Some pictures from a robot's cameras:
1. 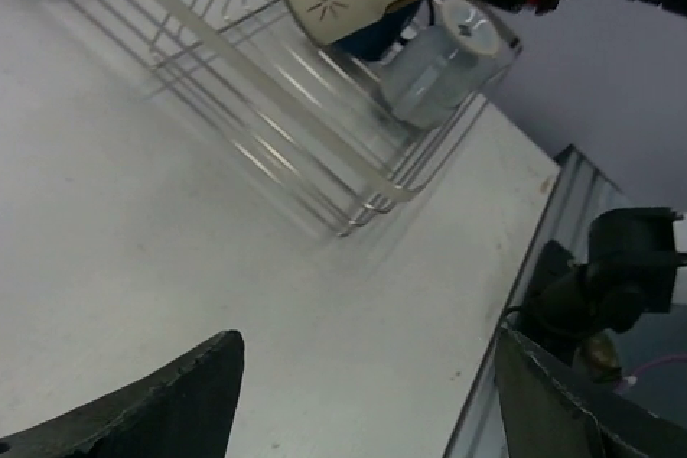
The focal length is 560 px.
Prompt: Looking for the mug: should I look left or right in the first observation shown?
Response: Right

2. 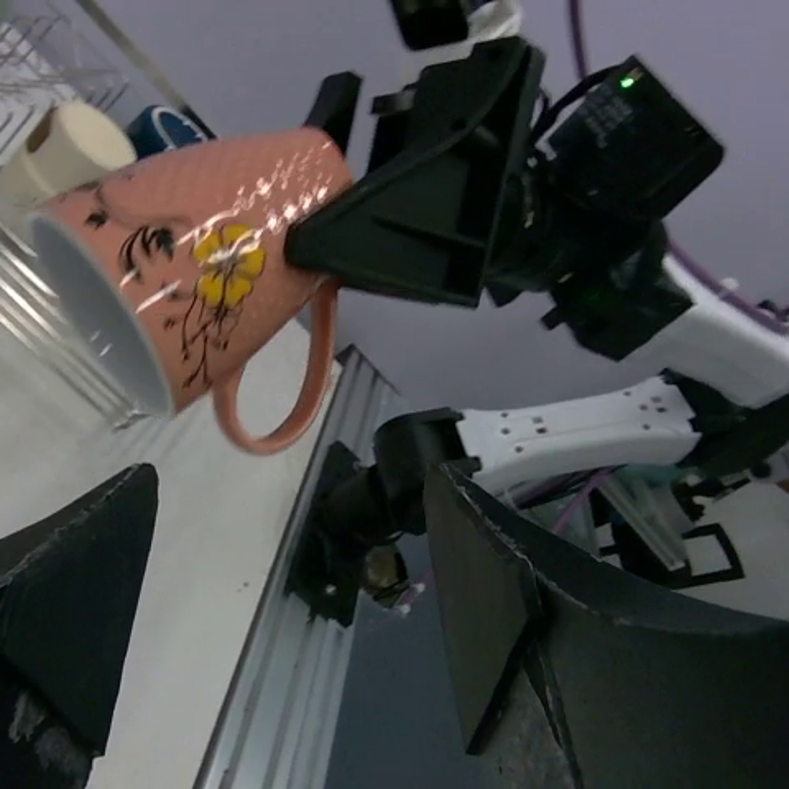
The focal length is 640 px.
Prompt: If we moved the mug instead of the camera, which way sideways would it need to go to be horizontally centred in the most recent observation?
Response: Right

